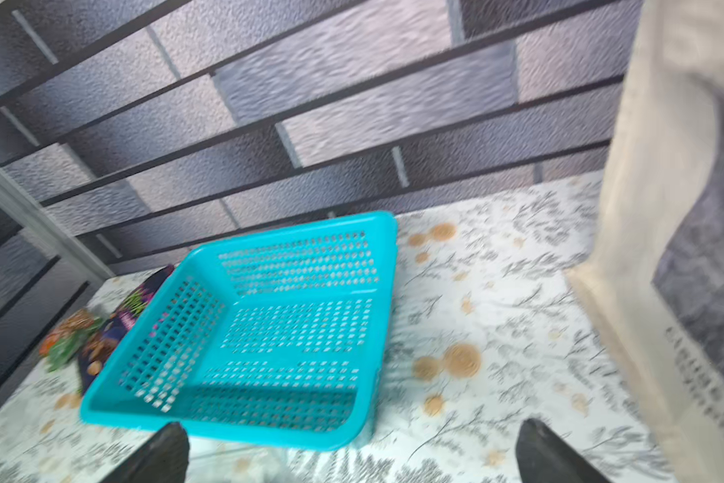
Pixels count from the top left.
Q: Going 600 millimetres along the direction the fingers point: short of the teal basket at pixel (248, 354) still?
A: No
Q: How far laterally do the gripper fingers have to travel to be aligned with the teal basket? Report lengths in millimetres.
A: left by 146
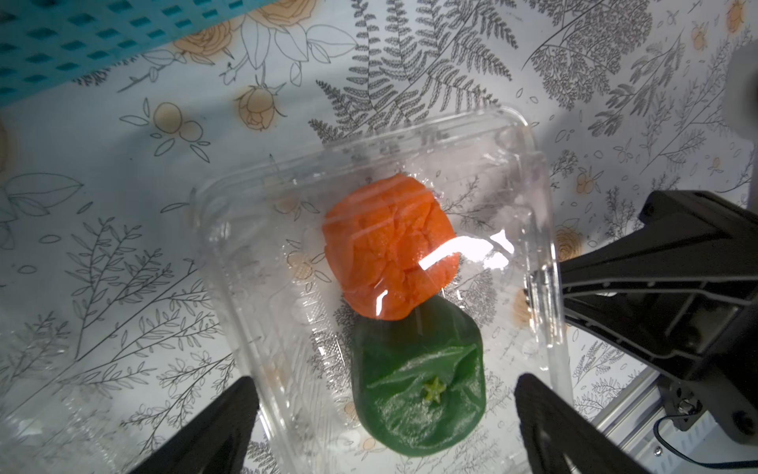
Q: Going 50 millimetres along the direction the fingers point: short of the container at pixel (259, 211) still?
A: Yes
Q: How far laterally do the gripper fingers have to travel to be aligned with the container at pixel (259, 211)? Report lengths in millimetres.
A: left by 64
